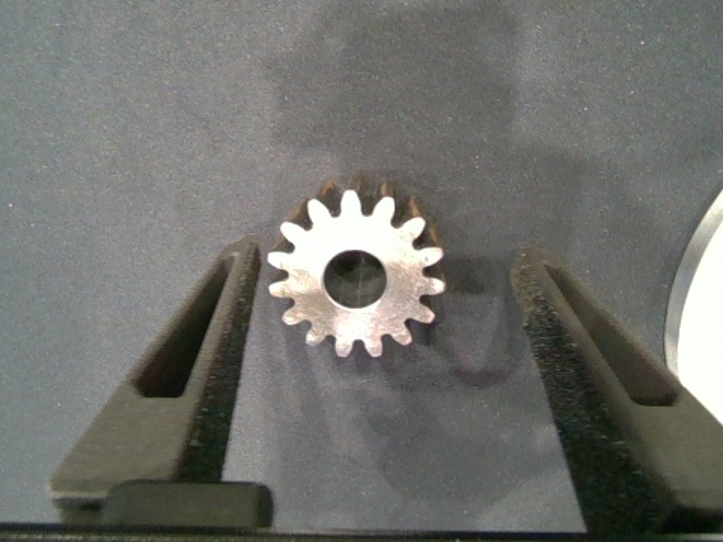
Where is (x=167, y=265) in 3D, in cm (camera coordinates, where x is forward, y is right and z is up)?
(14.3, -5.7, 0.2)

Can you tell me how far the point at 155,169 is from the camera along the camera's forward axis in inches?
5.21

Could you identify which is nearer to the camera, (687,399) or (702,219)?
(687,399)

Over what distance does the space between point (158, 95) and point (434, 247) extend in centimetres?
8.1

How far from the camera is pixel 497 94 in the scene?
0.122 meters

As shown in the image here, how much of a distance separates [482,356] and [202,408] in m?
0.097

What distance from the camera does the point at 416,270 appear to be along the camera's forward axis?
0.114 metres

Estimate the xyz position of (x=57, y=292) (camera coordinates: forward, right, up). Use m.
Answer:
(0.147, -0.094, -0.007)

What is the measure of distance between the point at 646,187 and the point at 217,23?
11.7 cm

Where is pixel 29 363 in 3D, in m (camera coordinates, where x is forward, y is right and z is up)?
(0.157, -0.110, -0.031)

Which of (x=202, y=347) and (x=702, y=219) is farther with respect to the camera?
(x=702, y=219)

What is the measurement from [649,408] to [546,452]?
0.092 m

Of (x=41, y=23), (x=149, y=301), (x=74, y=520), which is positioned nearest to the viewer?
(x=74, y=520)

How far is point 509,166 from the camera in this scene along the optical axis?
0.421 feet

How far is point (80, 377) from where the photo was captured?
15.8 centimetres

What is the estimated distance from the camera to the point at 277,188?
0.133m

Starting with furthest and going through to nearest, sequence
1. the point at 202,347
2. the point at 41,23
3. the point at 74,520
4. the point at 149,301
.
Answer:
the point at 149,301
the point at 41,23
the point at 202,347
the point at 74,520

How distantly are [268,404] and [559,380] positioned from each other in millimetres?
96

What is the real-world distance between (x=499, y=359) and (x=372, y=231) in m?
0.066

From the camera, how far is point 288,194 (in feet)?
0.437

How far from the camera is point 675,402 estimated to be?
0.264 ft

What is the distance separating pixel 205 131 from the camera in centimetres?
12.8

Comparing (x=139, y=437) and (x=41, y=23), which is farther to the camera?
(x=41, y=23)
